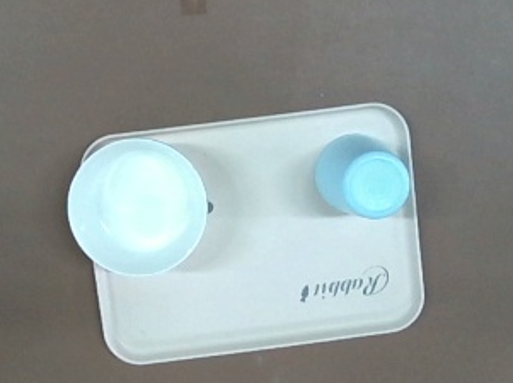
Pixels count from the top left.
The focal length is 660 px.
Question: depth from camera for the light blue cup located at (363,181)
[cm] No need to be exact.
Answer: about 52 cm

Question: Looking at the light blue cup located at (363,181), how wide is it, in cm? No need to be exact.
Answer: about 6 cm

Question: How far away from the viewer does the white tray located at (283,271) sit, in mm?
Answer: about 627 mm

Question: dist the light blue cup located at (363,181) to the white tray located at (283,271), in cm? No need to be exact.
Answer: about 15 cm

